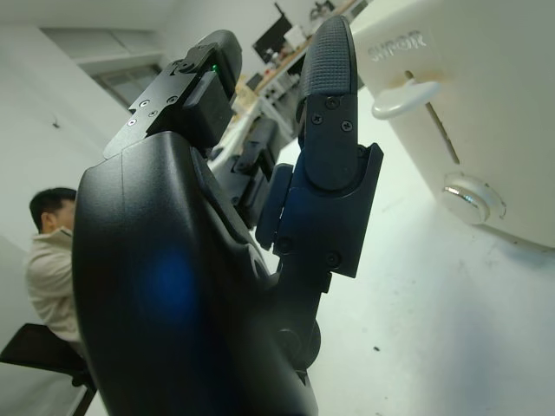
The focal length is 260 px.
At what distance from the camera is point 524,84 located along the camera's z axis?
0.084 m

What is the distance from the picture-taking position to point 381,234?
236 millimetres

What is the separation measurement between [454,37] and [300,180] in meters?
0.079

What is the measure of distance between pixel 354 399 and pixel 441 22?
0.663 feet

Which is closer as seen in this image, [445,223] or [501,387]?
[501,387]

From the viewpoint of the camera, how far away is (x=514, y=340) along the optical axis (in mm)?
125

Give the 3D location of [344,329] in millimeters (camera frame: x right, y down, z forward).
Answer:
(57, 100, 200)

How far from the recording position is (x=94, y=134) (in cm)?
222.1

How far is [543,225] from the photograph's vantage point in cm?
12.1

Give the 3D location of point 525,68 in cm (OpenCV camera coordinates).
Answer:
(8.2, -4.3, 8.1)

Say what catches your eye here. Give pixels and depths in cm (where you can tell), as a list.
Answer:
- person [48, 250]
- lever [404, 96]: 11.5 cm

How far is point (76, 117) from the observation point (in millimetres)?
2151

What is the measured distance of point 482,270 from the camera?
0.157 m

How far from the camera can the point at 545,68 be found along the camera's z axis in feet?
0.251

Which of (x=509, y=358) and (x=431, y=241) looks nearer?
(x=509, y=358)

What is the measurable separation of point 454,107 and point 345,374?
175mm

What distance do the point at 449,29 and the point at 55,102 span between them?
110.48 inches
